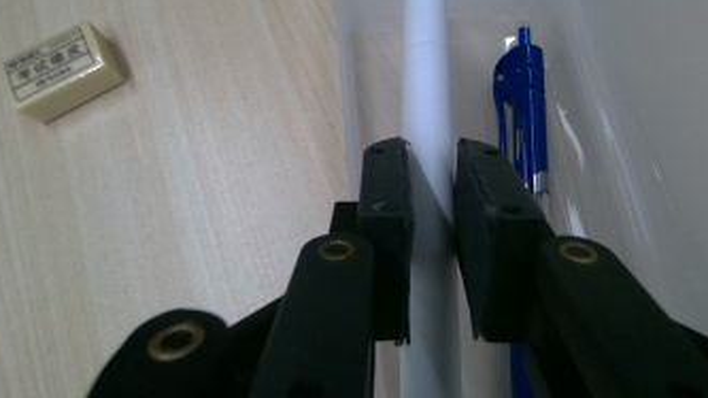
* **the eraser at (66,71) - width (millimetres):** 23
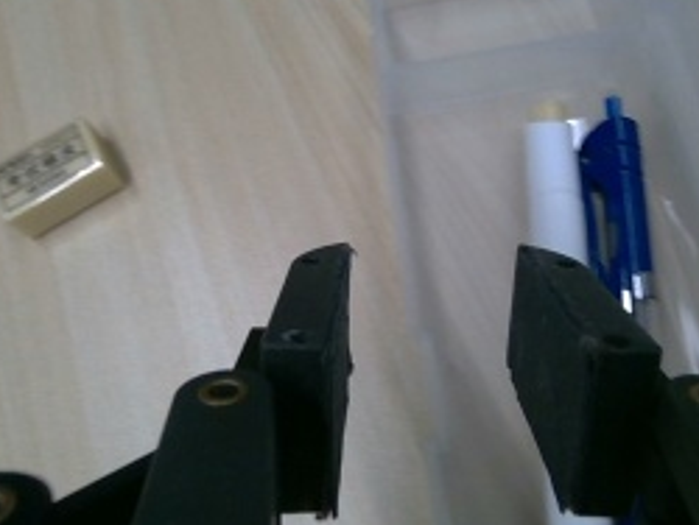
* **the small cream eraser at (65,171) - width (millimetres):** 33
